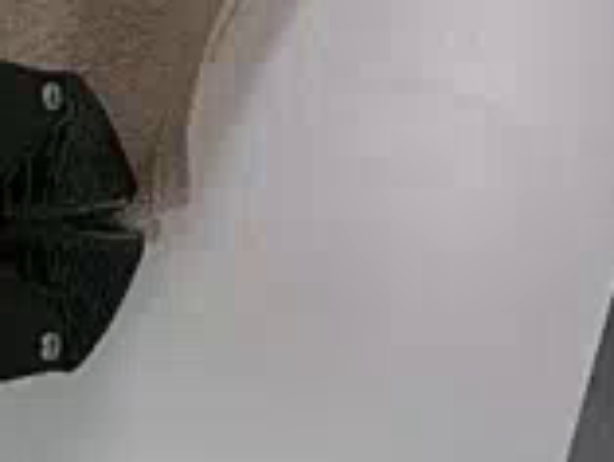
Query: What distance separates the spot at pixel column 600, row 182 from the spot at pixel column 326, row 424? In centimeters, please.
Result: 20.2 cm
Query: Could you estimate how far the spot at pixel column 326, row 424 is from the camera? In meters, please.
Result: 0.326 m
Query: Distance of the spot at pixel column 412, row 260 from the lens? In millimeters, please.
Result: 353 mm
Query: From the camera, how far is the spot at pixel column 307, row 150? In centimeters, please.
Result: 32.6 cm
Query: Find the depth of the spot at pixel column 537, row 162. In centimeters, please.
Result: 40.1 cm
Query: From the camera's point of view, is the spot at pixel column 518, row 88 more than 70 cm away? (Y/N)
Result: N
